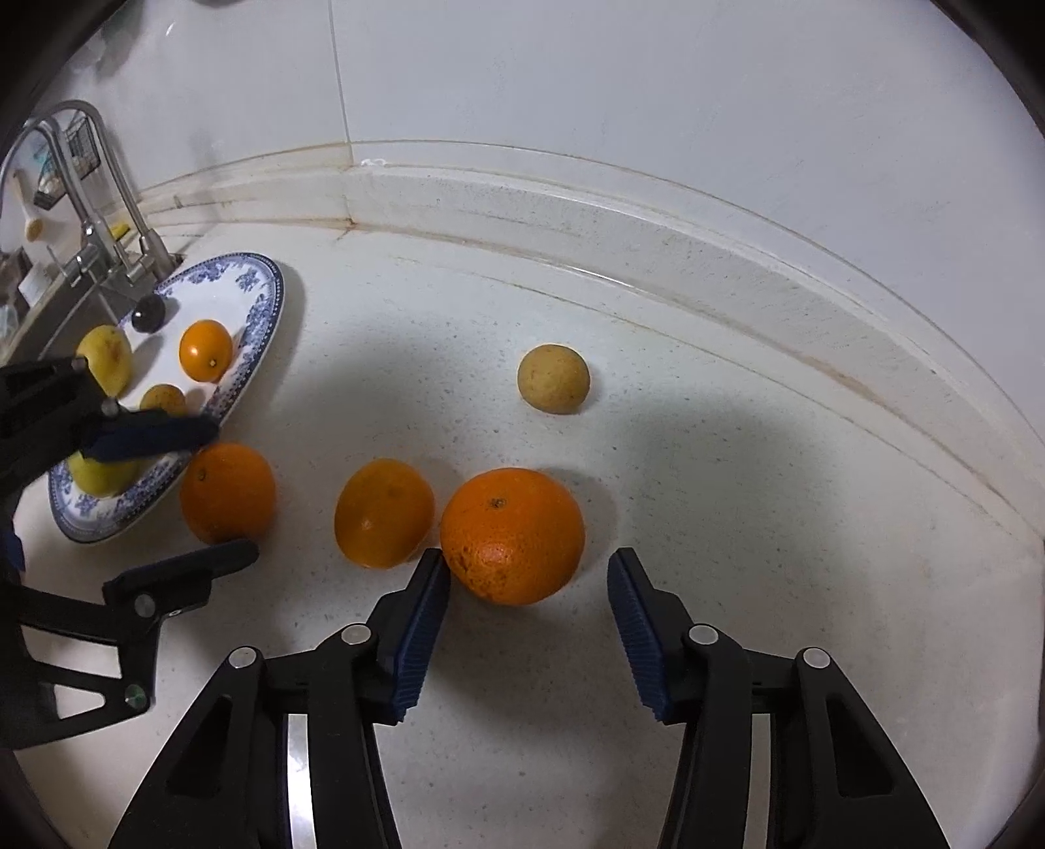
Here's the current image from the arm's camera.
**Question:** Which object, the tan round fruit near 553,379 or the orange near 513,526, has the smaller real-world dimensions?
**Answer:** the tan round fruit

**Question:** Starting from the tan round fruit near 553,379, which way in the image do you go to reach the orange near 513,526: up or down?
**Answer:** down

